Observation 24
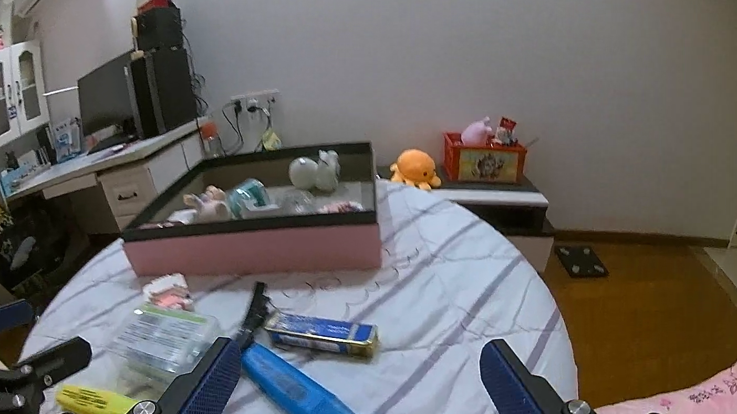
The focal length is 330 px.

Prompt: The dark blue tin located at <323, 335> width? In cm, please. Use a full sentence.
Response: The dark blue tin located at <323, 335> is approximately 2.3 cm in width.

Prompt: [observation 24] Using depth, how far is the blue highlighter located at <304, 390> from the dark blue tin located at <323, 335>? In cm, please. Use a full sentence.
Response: The distance of the blue highlighter located at <304, 390> from the dark blue tin located at <323, 335> is about 4.6 cm.

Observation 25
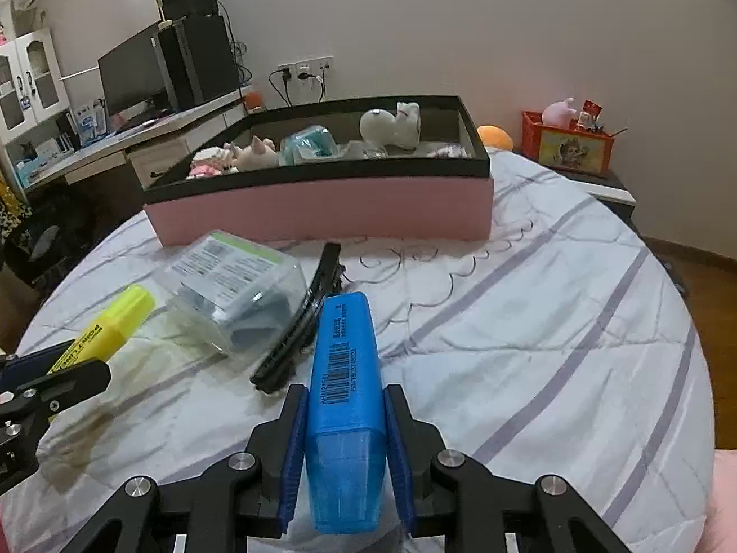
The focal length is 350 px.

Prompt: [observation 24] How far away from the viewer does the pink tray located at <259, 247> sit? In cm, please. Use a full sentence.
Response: The pink tray located at <259, 247> appears at a camera distance of 28.4 cm.

